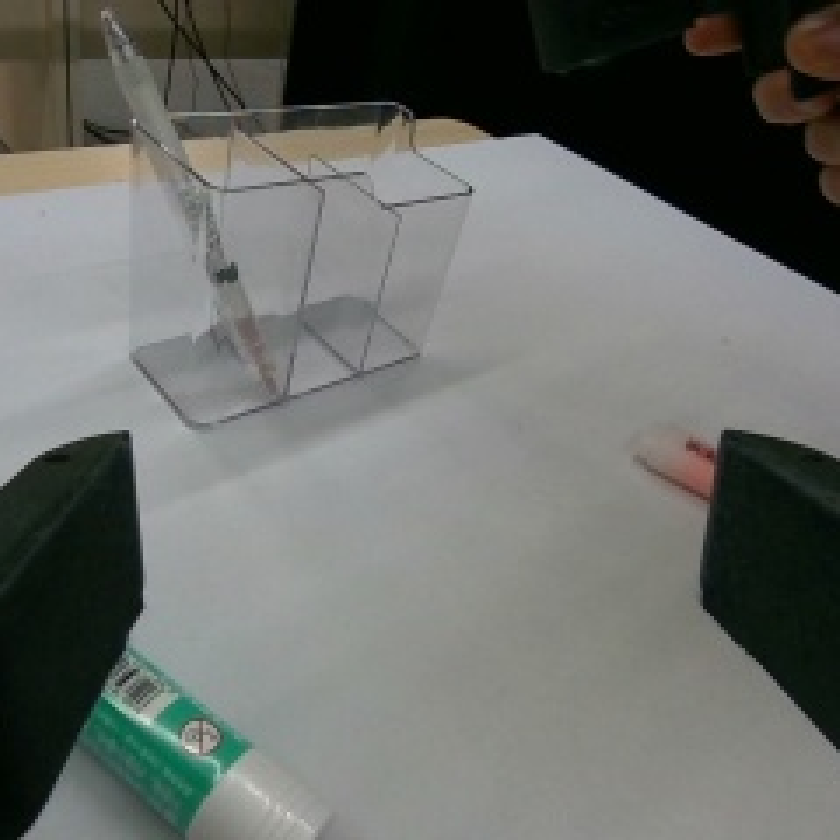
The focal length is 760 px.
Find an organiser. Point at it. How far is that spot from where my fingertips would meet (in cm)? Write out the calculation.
Where the fingertips would meet: pixel (428, 471), depth ≈ 11.4 cm
Organiser: pixel (299, 208), depth ≈ 25.5 cm
Forward = object depth − fingertip depth = 25.5 − 11.4 = 14.1 cm
Right of the fingertips ≈ -3.1 cm
Down from the fingertips ≈ -7.9 cm
Total distance = √(forward² + right² + down²) = √(14.1² + (-3.1)² + (-7.9)²) = 16.5 cm
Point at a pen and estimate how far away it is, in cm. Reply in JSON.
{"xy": [134, 78], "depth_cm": 25.3}
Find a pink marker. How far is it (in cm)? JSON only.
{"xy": [677, 456], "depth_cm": 32.7}
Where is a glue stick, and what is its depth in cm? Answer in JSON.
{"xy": [222, 792], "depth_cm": 17.0}
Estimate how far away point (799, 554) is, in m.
0.080
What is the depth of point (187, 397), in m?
0.290
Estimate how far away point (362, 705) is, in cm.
22.1
